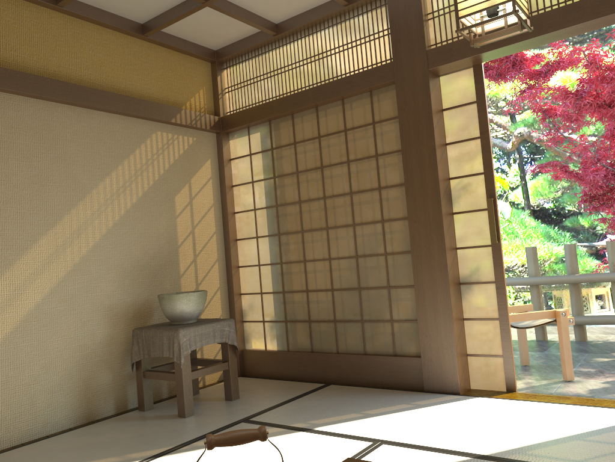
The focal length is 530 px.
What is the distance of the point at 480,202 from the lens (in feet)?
12.1

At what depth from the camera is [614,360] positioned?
4624 mm

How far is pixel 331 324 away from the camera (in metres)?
4.30

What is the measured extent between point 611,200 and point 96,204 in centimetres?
529

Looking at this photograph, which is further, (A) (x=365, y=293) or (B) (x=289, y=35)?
(B) (x=289, y=35)

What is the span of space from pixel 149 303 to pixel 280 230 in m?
1.23

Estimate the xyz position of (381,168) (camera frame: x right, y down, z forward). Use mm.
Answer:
(560, -469, 4020)

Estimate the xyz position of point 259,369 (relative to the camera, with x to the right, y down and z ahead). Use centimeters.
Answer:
(-43, 122, 471)

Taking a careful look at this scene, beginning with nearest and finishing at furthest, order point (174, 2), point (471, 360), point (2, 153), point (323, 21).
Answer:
1. point (2, 153)
2. point (471, 360)
3. point (174, 2)
4. point (323, 21)

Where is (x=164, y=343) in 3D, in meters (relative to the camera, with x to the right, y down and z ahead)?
(-0.97, 0.77, 3.64)

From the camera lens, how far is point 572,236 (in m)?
8.82

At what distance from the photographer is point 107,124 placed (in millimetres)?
4037

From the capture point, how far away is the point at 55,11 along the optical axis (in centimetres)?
379

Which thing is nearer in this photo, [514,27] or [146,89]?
[514,27]

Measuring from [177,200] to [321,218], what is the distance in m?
1.23

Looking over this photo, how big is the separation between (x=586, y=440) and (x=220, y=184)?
137 inches

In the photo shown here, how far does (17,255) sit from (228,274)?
1.86m

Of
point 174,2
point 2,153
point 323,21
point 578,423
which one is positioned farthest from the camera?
point 323,21

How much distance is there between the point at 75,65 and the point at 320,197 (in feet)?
6.82

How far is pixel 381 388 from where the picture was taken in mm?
3903

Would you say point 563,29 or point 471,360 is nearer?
point 563,29

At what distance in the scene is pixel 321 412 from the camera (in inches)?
134

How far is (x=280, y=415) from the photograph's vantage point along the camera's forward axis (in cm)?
341
